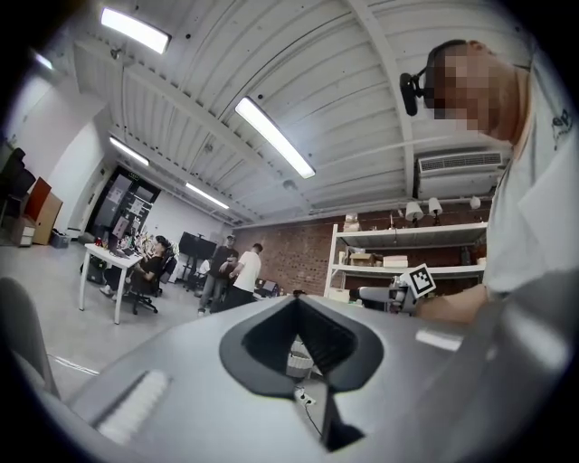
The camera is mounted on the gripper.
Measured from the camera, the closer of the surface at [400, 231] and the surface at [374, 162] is the surface at [400, 231].
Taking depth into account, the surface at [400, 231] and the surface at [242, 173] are 2.83 m apart.
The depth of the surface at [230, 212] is 4.39 m.
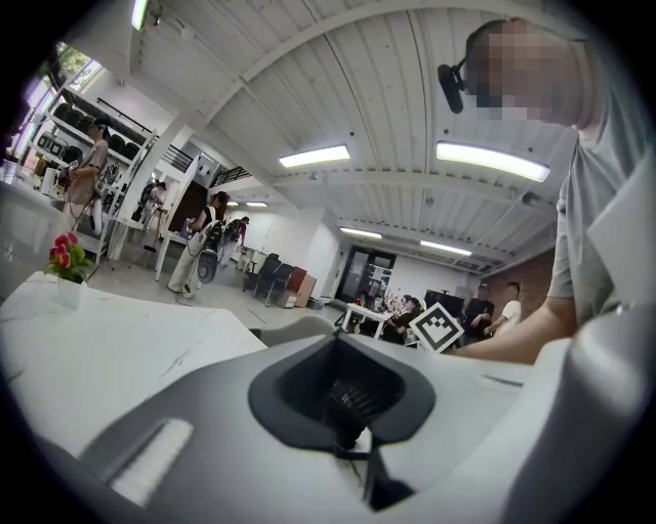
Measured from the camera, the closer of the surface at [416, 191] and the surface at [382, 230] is the surface at [416, 191].
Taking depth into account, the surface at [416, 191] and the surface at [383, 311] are 2.27 m apart.
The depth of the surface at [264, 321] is 2.26 m.
